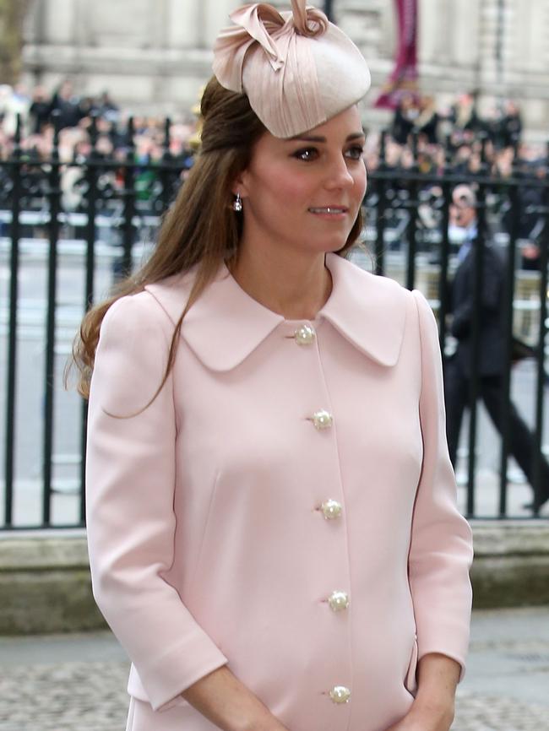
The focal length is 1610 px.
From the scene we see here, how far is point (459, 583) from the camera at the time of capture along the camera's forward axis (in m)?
2.29

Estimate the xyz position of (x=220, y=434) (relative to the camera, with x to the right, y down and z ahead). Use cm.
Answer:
(-7, 9, 212)

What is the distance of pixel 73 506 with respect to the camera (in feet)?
23.9

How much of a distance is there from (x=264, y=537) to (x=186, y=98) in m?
36.1

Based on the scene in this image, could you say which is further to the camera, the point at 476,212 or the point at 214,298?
the point at 476,212

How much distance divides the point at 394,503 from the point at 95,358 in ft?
1.50

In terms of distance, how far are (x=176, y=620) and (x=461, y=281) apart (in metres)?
5.85

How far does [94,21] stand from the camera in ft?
128

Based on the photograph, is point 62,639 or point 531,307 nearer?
point 62,639

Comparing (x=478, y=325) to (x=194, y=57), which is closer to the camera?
(x=478, y=325)

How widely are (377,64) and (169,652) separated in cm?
3857

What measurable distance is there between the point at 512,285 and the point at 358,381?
4.46m

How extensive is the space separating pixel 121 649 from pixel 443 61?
38384 mm

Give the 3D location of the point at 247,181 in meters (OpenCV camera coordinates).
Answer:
(-0.04, -0.26, 2.24)

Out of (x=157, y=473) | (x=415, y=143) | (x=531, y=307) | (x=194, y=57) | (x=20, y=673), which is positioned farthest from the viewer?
(x=194, y=57)

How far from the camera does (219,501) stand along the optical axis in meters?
2.11

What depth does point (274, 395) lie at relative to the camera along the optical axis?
7.20 feet

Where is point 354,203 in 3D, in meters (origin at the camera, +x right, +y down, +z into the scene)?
(0.11, -0.22, 2.21)

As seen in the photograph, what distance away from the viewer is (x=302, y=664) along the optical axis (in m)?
2.12

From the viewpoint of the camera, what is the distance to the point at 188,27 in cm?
3856

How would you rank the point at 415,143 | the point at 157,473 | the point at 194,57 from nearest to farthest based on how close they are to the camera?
1. the point at 157,473
2. the point at 415,143
3. the point at 194,57

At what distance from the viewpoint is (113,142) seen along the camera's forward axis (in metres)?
6.50

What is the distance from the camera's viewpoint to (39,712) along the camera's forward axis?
4949mm
